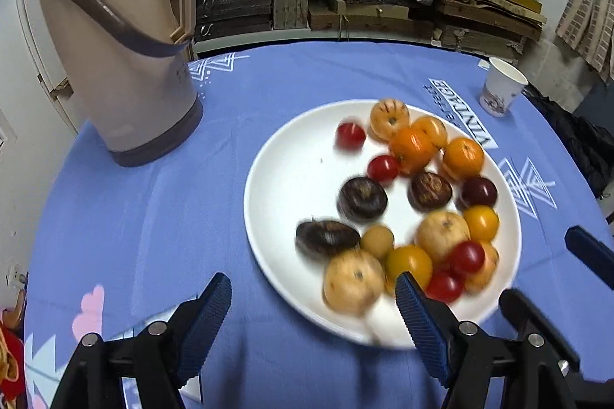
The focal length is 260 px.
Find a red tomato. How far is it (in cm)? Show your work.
Position in the image: (384, 168)
Opposite edges: (370, 161), (397, 175)
Apparent size = sqrt((397 - 370)^2 + (175 - 161)^2) = 30 px
Physical size: about 2.8 cm
Distance = focal length * physical size / apparent size = 260 * 2.8 / 30 = 24.3 cm
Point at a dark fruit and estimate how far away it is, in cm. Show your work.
Position in the image: (363, 199)
Opposite edges: (338, 198), (387, 198)
Apparent size = 387 - 338 = 49 px
Physical size: about 4.2 cm
Distance = focal length * physical size / apparent size = 260 * 4.2 / 49 = 22.3 cm
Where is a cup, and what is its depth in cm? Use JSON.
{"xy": [504, 82], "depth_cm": 28.7}
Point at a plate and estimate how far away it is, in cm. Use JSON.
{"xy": [297, 176], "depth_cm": 25.2}
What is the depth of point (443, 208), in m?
0.223
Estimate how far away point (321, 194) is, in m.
0.247
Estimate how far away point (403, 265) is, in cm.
17.0
